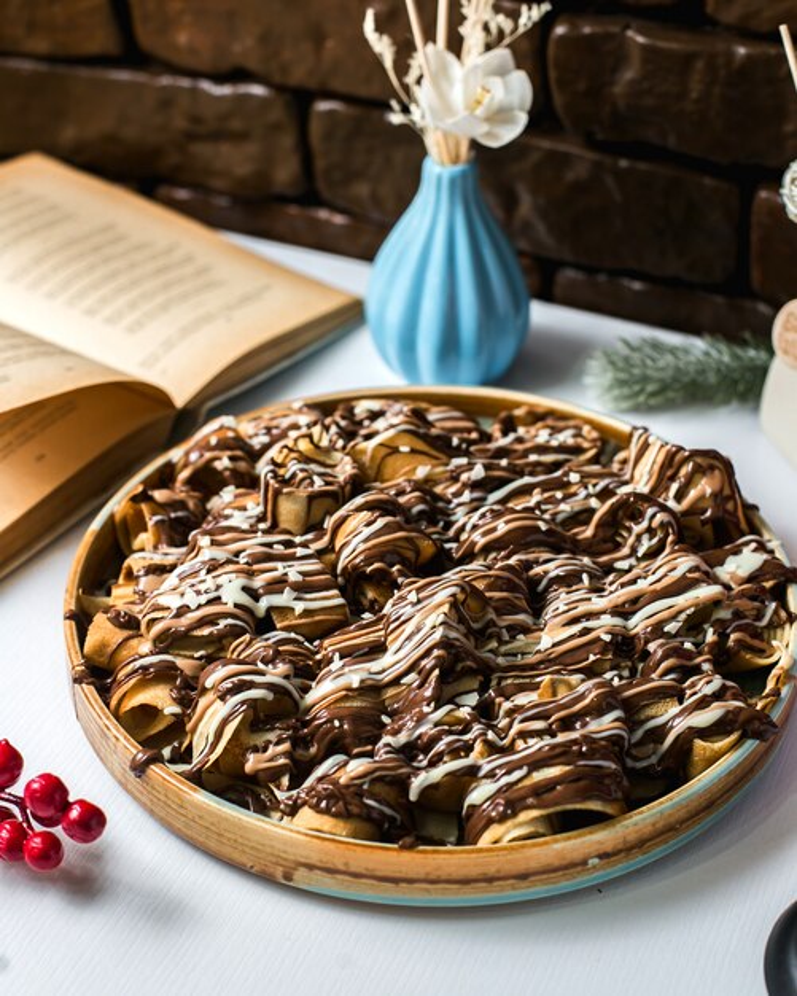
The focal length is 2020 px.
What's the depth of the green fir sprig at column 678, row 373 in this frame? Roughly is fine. 954 mm
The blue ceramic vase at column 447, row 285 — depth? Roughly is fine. 939 mm
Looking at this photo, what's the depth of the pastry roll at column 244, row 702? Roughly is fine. 728 mm
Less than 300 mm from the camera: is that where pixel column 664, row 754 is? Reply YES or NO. NO
